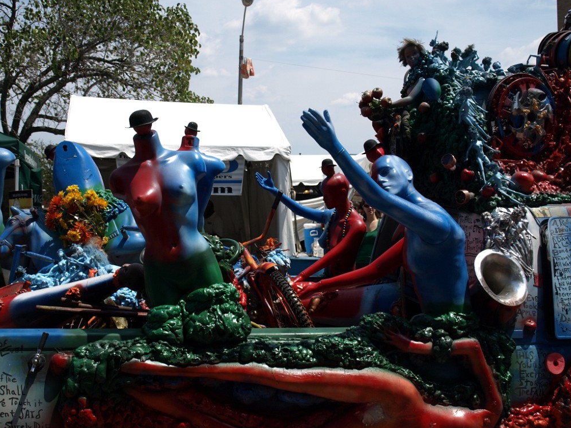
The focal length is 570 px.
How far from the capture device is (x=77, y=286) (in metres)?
3.42

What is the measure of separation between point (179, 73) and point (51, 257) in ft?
38.4

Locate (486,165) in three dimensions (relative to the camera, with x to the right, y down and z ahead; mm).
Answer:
(1106, -268, 3139)

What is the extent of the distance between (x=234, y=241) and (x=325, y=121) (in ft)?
4.88

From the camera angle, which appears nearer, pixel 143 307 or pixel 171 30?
pixel 143 307

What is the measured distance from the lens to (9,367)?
2.50 meters

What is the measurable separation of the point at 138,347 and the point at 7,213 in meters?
9.73

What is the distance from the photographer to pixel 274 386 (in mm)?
2571

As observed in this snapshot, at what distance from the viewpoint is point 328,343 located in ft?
8.70

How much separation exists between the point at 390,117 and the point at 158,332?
2089 millimetres

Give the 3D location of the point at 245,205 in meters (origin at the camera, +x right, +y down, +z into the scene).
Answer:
(-0.80, -0.17, 11.61)

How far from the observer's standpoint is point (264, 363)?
2.58 meters

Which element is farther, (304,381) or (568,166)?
(568,166)

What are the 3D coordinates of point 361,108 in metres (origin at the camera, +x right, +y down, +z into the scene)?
(0.51, -0.71, 3.82)

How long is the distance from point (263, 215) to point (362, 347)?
8959mm

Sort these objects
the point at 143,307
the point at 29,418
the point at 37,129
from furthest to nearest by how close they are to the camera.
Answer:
1. the point at 37,129
2. the point at 143,307
3. the point at 29,418

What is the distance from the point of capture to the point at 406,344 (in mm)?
2754

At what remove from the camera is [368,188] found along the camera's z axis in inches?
105

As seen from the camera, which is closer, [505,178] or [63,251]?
[505,178]

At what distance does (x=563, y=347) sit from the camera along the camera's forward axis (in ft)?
10.1

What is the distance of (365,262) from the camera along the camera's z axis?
4.79 meters

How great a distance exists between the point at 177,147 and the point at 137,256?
4959 mm

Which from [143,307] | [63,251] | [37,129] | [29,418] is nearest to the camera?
[29,418]
